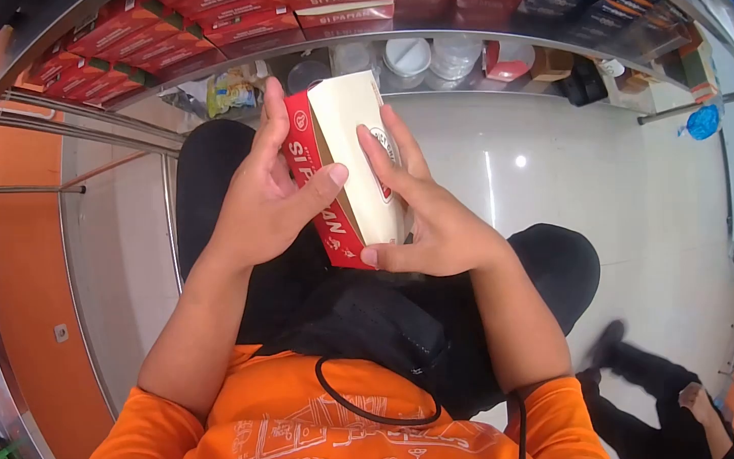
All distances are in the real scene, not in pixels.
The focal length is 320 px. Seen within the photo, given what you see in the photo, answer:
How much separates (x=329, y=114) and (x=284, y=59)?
78.1 cm

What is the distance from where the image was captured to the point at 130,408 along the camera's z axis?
0.207 metres

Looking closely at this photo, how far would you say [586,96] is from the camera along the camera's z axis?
0.854 metres

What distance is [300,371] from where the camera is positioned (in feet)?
0.983

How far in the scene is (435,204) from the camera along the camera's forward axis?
0.899 ft

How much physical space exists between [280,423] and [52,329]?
62.76 inches

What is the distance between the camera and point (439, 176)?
3.598 feet

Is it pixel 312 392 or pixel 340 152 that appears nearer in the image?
pixel 340 152

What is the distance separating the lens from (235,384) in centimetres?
30.1

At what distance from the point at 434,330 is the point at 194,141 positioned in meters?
0.468

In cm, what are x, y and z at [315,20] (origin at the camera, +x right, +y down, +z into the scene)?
(-7.9, -38.9, 48.2)

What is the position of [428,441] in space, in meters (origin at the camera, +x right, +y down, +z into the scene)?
(0.057, 0.170, 0.211)

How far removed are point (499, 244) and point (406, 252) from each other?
101mm

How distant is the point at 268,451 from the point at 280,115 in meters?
0.254

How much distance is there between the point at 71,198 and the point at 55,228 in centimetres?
20.9

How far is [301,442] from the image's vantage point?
183 millimetres

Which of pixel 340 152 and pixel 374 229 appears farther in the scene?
pixel 374 229

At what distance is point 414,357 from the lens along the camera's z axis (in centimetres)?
33.8

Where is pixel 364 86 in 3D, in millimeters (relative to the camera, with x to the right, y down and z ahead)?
(1, -138, 282)

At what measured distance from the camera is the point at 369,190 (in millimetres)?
272
